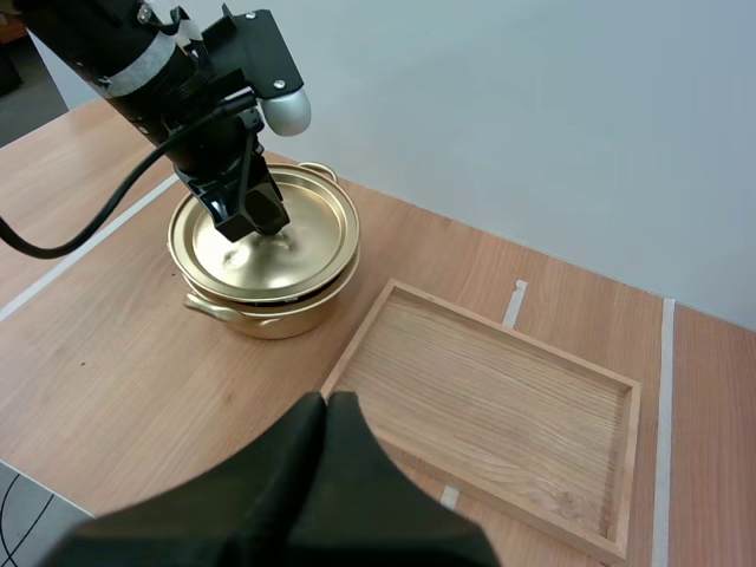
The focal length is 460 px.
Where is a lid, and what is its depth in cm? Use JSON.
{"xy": [258, 268], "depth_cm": 40.3}
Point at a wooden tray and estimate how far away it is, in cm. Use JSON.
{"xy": [521, 424], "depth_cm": 40.3}
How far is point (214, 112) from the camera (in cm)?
29.1
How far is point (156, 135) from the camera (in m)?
0.292
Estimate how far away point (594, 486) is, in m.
0.375
